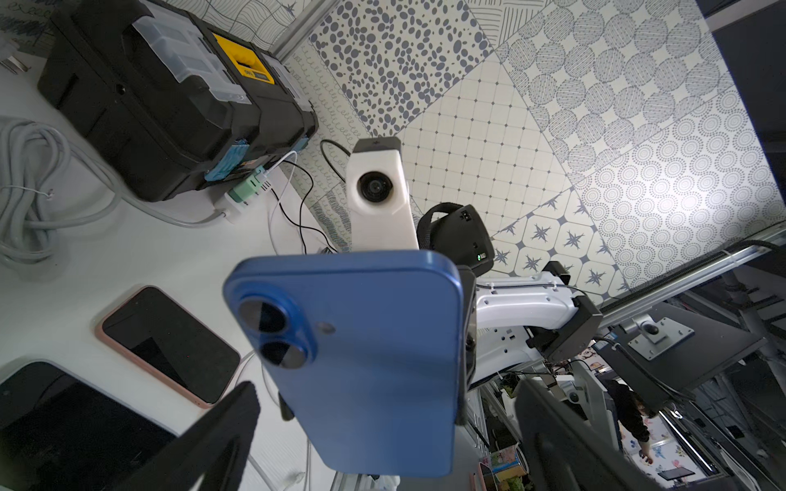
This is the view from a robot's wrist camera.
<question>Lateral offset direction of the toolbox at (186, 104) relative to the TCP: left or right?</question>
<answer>left</answer>
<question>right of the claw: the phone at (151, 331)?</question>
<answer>no</answer>
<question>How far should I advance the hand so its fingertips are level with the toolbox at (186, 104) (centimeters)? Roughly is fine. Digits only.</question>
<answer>31</answer>
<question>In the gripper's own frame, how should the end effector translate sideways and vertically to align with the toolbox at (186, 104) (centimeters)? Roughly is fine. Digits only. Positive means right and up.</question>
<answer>-25, 7</answer>
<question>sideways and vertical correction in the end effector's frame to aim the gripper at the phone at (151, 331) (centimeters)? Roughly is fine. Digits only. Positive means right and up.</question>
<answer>-27, -14</answer>
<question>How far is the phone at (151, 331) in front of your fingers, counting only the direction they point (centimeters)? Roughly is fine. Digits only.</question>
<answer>17</answer>
